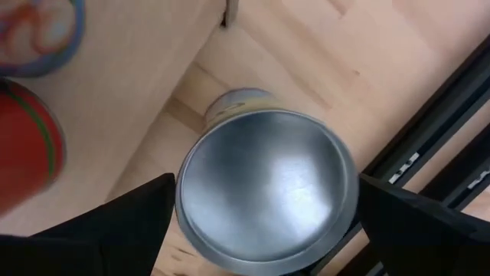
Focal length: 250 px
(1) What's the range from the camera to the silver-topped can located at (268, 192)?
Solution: 10 centimeters
